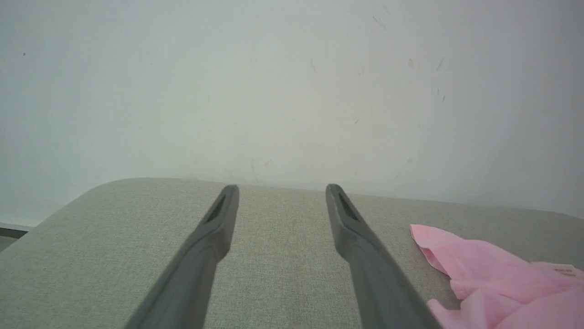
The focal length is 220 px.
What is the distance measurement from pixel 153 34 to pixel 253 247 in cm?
46.6

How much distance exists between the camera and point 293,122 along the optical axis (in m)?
0.524

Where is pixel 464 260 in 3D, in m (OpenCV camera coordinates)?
(0.195, 0.113, 0.247)

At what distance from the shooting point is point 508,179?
57.3cm

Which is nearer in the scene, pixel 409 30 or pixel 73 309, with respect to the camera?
pixel 73 309

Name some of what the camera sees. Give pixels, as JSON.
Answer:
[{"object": "garment", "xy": [497, 274]}]

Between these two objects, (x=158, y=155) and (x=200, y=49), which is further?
(x=158, y=155)

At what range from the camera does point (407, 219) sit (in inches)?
14.73

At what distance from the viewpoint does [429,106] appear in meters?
0.498

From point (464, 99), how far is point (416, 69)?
0.137 metres

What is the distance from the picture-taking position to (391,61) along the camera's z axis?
46.0 centimetres

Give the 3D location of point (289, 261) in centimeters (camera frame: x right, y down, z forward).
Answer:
(-0.2, 12.0, 26.4)

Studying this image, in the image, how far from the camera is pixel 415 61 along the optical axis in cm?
45.8

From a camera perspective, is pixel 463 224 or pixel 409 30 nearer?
pixel 463 224

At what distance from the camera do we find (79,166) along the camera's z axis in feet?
1.939

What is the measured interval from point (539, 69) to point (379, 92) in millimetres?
348

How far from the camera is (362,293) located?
65 millimetres

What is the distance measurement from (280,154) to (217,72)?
9.07 inches
